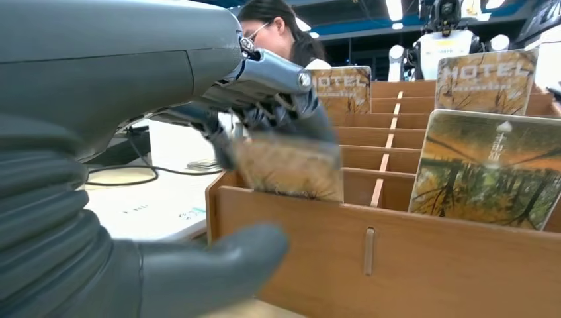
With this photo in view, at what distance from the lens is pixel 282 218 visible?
6.04 inches

